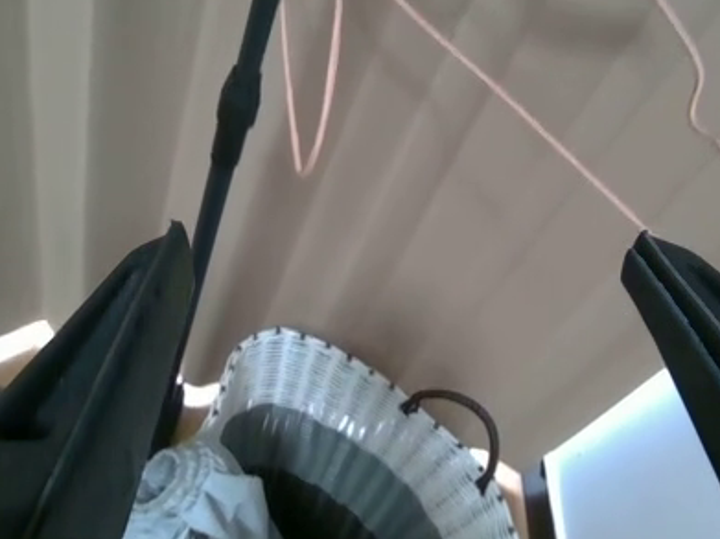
1. How far is the point at (621, 183) from where the picture was taken (inches)? A rough figure will do. Tell me briefly.
30 inches or so.
2. Quick one: depth of the point at (700, 506) (inches)? A rough figure will do. Tell me briefly.
Maybe 36 inches.
3. Which is the closer of the two, the point at (194, 390) or the point at (704, 481)? Tell me briefly.
The point at (704, 481) is nearer the lens.
4. Which one is closer to the lens, the point at (201, 387) or the point at (564, 252), in this image? Tell me briefly.
The point at (564, 252), by the look of it.
5. Give me the depth of the point at (295, 105). Give it in inches. A rough figure will do. Tell me briefly.
Depth: 28 inches.
